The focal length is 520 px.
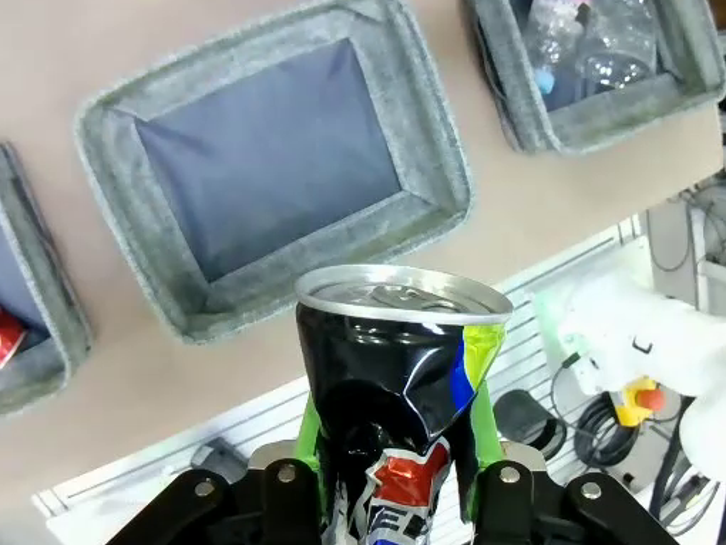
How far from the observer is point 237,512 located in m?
0.10

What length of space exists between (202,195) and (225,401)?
0.21m

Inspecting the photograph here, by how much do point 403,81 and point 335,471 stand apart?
38.7cm

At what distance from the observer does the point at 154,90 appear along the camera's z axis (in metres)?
0.40

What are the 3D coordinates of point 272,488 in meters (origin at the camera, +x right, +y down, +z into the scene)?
(-0.019, 0.045, 0.100)

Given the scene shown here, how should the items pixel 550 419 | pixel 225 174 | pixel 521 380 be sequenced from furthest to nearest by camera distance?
pixel 521 380, pixel 550 419, pixel 225 174

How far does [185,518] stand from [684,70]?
66.8 centimetres

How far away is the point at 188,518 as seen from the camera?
91 mm

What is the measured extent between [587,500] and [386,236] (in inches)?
15.86

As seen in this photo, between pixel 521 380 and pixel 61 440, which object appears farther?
pixel 521 380

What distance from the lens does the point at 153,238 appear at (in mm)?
432

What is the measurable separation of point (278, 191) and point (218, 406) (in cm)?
22.5

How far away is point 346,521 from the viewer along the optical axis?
112 mm

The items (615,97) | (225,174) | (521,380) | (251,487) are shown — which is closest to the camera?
(251,487)

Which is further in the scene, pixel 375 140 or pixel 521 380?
pixel 521 380

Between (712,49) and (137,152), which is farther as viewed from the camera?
(712,49)

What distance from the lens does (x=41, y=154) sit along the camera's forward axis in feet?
1.32

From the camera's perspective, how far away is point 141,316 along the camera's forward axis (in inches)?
18.17

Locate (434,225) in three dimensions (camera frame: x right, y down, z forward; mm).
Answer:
(64, -42, 461)

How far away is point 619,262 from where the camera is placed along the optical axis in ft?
2.37

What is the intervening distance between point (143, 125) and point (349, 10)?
20.5cm

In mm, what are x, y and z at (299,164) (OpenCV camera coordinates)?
(-58, -99, 465)

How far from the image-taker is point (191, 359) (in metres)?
0.48
